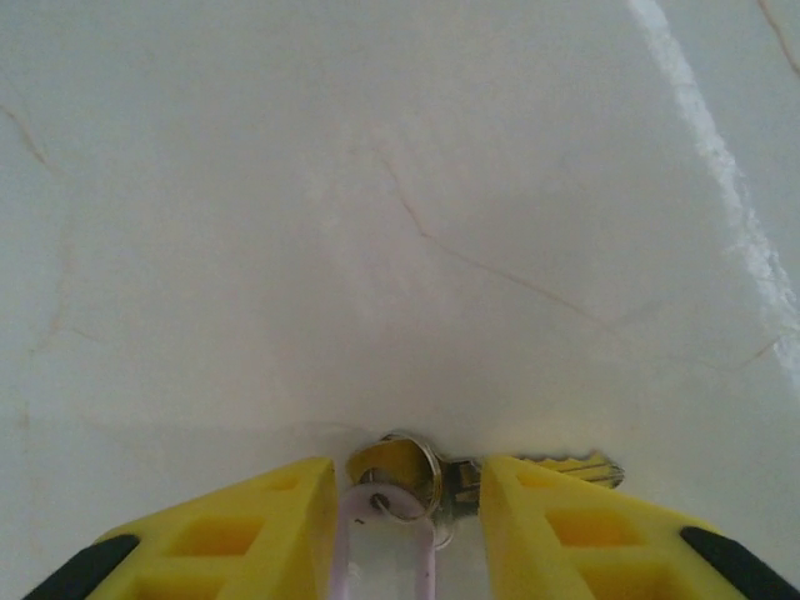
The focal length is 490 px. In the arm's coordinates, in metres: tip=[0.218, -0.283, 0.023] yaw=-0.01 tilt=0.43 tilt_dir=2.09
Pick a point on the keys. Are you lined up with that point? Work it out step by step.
Keys: pixel (398, 473)
Where the gripper would land: (413, 472)
Offset right in the image ≈ -0.004 m
Offset up in the image ≈ -0.001 m
Image right, in the arm's axes = (cos(yaw), sin(yaw)) = (cos(-0.01), sin(-0.01)) = (1.000, -0.010)
Image up, in the arm's axes = (-sin(yaw), cos(yaw)) = (0.010, 1.000)
Move = offset right · image right + offset up · image up = -0.004 · (1.000, -0.010) + (-0.001) · (0.010, 1.000) = (-0.004, -0.001) m
New position = tip + move = (0.218, -0.283) + (-0.004, -0.001) = (0.214, -0.284) m
Distance to move = √((-0.004)² + (-0.001)²) = 0.004 m
Lined up (within 0.02 m)? 0.004 < 0.02, so yes
